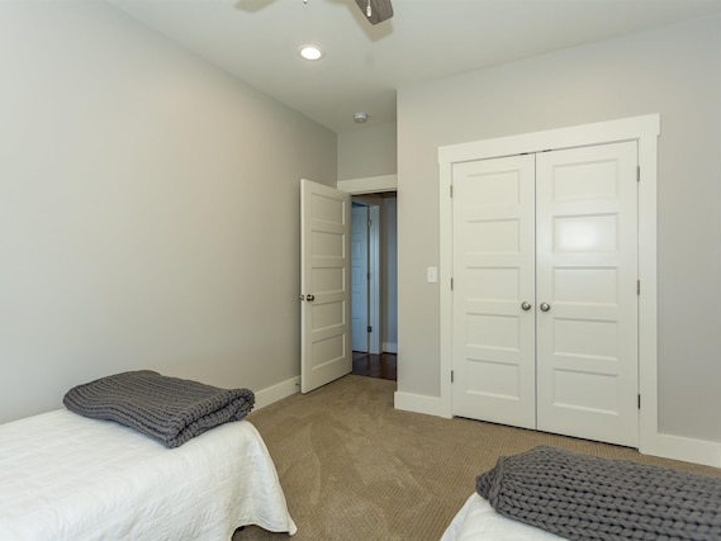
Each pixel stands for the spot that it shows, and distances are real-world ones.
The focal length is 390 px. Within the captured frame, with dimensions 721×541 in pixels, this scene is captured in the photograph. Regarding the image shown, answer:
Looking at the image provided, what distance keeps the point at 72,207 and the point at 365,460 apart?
2.14 m

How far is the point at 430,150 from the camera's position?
310cm

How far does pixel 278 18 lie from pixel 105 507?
97.8 inches

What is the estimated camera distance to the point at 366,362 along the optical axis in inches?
191

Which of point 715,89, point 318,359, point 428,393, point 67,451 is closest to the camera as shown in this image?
point 67,451

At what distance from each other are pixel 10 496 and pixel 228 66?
9.07 feet

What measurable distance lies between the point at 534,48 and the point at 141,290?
2988 millimetres

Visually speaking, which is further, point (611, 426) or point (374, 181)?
point (374, 181)

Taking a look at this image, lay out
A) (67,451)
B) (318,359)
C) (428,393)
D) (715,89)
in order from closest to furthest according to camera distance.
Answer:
(67,451) < (715,89) < (428,393) < (318,359)

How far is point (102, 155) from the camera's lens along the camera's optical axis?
2.20 metres

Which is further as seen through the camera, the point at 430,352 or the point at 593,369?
the point at 430,352

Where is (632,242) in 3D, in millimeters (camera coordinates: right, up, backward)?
(1733, 177, -2428)

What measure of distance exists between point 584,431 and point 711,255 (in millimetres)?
1343

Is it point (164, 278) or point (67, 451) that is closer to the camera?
point (67, 451)

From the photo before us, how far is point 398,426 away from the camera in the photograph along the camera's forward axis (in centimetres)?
287

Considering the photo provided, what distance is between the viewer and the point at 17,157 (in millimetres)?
1861

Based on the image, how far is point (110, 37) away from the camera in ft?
7.34

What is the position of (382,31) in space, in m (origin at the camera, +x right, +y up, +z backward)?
(0.14, 1.50, -2.44)

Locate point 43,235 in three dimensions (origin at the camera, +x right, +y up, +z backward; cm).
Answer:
(-154, 17, -195)

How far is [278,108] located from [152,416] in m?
2.80

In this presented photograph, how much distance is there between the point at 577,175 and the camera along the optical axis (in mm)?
2584

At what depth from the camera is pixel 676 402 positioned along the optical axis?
2.34 metres

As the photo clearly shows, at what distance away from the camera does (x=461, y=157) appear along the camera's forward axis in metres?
2.96
